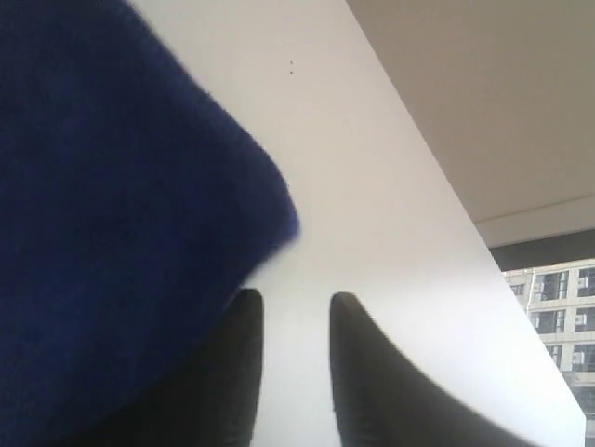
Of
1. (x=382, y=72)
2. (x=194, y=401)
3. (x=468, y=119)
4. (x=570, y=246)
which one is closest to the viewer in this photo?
(x=194, y=401)

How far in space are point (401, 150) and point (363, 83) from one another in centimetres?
5.2

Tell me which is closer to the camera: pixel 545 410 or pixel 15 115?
pixel 15 115

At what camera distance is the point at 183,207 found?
0.516 ft

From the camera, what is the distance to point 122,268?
137 mm

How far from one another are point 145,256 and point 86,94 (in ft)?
0.176

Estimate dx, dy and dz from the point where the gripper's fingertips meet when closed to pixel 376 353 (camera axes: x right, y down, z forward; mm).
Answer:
(15, -4, -34)

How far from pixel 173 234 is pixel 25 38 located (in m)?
0.073

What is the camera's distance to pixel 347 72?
0.288 meters

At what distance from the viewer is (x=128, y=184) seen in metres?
0.145

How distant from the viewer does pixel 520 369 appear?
0.350 metres

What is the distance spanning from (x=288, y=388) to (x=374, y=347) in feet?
0.375

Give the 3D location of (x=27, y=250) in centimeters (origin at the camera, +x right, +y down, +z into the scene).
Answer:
(-7.1, 1.2, 12.1)

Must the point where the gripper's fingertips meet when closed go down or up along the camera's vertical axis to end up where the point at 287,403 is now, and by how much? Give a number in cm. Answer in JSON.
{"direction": "down", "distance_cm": 4.9}

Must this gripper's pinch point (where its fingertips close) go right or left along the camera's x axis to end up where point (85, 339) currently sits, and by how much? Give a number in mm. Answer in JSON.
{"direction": "left", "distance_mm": 57}

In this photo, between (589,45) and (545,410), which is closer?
(545,410)

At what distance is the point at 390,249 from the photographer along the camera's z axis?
10.65 inches

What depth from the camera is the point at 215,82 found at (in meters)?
0.206

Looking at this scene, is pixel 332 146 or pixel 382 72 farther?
pixel 382 72

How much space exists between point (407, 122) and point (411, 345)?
0.156 m

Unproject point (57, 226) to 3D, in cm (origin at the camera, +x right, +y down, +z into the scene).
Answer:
(-6.6, 0.6, 12.8)

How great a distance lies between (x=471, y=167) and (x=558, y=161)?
0.119 meters

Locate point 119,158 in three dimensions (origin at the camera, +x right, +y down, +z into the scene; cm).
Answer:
(-5.6, -1.4, 14.6)

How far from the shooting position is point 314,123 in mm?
250

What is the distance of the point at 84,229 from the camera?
132 mm

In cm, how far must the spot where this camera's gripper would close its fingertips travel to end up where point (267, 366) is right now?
7.4

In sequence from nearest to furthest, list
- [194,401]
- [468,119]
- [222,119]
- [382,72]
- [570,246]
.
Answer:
1. [194,401]
2. [222,119]
3. [382,72]
4. [468,119]
5. [570,246]
